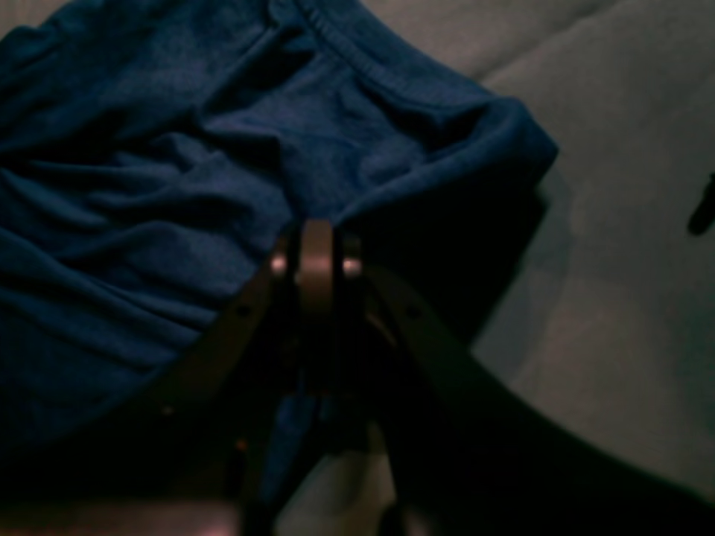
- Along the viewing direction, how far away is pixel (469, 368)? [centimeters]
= 6.8
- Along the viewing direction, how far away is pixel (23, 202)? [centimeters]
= 27.4
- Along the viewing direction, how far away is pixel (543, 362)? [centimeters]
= 15.5
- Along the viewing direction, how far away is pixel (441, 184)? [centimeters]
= 12.9
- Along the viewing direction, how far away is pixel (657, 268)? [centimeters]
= 14.4
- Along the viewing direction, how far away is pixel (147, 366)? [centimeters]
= 22.5
